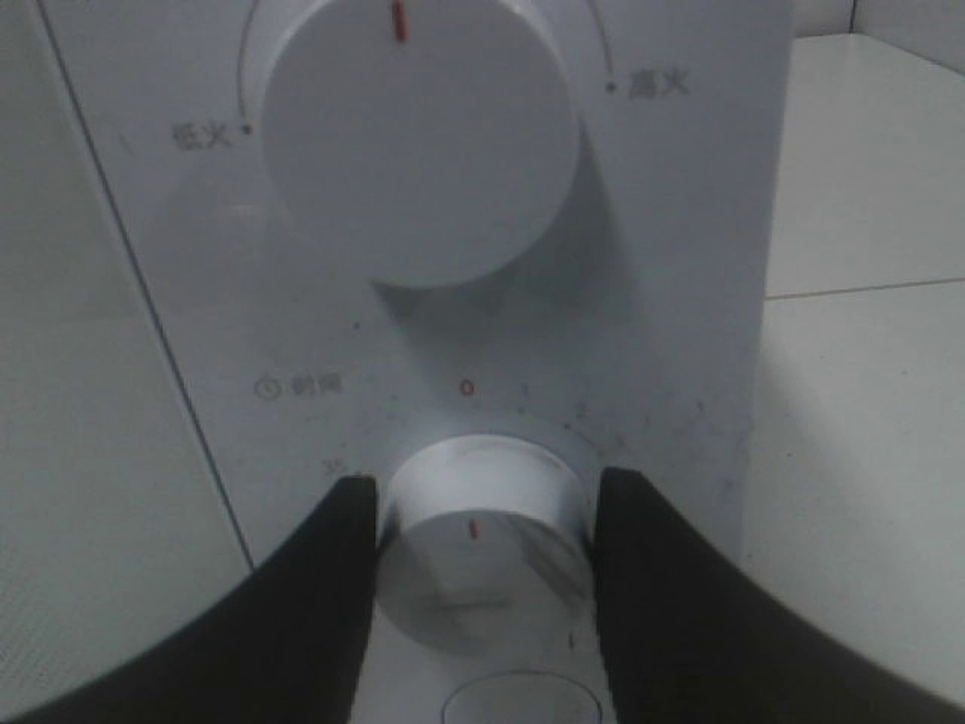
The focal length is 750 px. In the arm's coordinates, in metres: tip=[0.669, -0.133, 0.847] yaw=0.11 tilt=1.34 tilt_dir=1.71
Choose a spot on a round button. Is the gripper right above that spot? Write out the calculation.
Round button: pixel (419, 142)
Where the gripper would land: (483, 527)
Offset right in the image ≈ -0.002 m
Offset up in the image ≈ 0.003 m
Image right, in the arm's axes = (cos(yaw), sin(yaw)) = (cos(0.11), sin(0.11)) = (0.994, 0.110)
Image up, in the arm's axes = (-sin(yaw), cos(yaw)) = (-0.110, 0.994)
Move = offset right · image right + offset up · image up = -0.002 · (0.994, 0.110) + 0.003 · (-0.110, 0.994) = (-0.002, 0.003) m
Target = tip + move = (0.669, -0.133) + (-0.002, 0.003) = (0.667, -0.130) m
Distance to move = √((-0.002)² + 0.003²) = 0.004 m
Lined up (within 0.02 m)? 0.004 < 0.02, so yes
